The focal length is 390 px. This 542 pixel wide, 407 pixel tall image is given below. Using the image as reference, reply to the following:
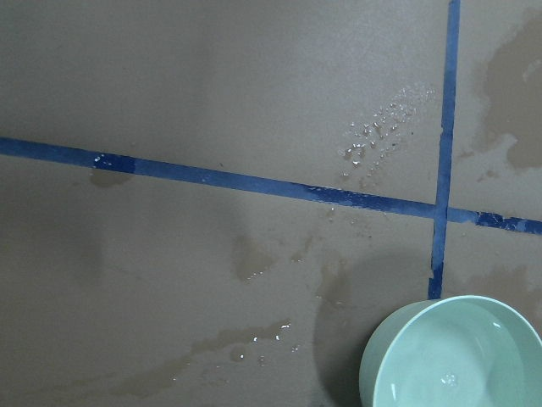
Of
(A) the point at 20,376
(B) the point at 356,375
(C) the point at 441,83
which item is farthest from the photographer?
(C) the point at 441,83

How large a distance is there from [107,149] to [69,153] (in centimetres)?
2.1

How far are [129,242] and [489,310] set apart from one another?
0.222 m

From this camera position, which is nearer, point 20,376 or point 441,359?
point 20,376

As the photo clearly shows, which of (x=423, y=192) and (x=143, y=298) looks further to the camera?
(x=423, y=192)

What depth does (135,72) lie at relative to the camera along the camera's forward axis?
0.787 feet

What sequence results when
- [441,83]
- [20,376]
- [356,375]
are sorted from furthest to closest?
1. [441,83]
2. [356,375]
3. [20,376]

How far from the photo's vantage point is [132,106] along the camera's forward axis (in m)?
0.238

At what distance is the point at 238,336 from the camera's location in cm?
24.2

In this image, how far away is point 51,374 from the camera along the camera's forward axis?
0.219 meters

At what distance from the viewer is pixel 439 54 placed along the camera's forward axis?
28.5 cm

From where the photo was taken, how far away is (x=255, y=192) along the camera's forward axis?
250mm

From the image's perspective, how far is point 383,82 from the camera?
27.4 centimetres

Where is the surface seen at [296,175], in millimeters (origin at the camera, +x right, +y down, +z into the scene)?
(17, -19, 257)

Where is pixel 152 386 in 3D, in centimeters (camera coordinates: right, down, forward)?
(-7.0, 10.5, 23.0)

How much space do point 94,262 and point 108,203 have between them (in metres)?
0.035

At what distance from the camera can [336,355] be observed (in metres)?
0.254

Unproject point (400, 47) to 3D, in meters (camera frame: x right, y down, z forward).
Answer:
(0.091, -0.112, 0.279)

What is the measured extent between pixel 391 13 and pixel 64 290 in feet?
0.919

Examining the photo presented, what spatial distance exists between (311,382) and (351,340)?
0.121ft

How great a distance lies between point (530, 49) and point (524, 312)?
200mm

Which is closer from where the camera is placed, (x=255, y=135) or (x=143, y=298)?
(x=143, y=298)

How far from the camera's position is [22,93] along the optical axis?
0.226m
